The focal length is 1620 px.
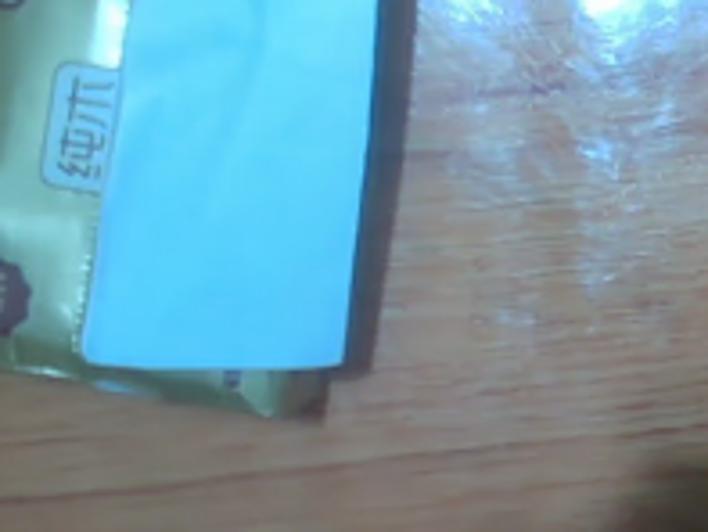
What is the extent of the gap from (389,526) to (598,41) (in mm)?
139

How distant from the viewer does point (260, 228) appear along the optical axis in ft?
1.24

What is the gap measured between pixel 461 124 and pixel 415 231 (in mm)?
31

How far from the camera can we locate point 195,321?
0.38 metres

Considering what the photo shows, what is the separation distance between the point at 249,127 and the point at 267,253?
1.13 inches

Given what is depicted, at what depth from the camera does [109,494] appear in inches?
17.66

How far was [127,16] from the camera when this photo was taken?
1.241ft

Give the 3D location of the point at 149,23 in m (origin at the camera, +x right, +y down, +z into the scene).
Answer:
(-0.045, -0.055, 0.377)

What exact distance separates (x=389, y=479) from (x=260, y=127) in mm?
111

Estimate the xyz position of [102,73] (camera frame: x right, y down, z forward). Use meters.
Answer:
(-0.056, -0.044, 0.380)

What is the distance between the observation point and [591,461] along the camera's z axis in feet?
1.40

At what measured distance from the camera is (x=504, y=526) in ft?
1.41

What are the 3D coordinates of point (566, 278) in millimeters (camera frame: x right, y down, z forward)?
(55, 4, 423)

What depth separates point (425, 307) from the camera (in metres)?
0.43

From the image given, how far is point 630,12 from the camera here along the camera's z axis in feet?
1.36

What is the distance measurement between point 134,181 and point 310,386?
63mm

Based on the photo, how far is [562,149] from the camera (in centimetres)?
42.1
